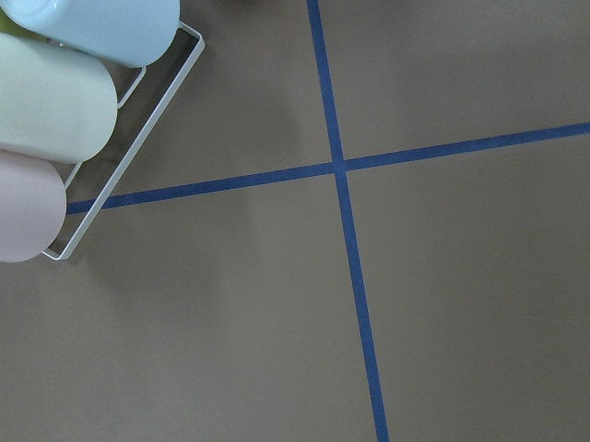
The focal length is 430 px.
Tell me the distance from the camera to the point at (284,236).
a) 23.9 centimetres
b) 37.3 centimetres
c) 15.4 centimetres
b) 37.3 centimetres
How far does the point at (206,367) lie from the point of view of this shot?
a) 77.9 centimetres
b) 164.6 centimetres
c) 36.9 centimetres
c) 36.9 centimetres
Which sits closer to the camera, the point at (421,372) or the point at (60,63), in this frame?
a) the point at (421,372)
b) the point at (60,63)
b) the point at (60,63)
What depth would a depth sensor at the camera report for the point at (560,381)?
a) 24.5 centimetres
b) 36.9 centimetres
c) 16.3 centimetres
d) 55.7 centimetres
b) 36.9 centimetres
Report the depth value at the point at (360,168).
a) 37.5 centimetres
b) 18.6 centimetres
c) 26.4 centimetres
a) 37.5 centimetres
